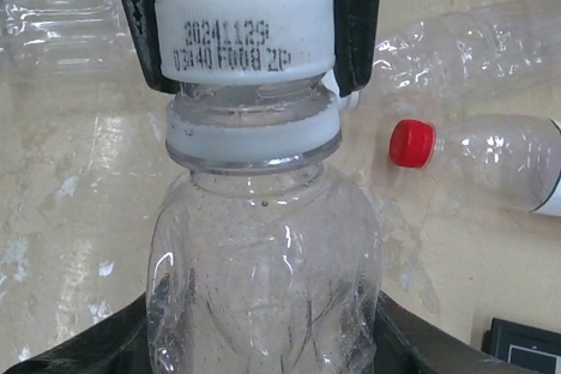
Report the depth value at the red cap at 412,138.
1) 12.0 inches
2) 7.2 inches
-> 1)
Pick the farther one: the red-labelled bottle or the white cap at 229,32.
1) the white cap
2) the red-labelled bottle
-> 2)
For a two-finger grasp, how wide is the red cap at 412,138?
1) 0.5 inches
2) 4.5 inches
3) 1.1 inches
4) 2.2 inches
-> 3)
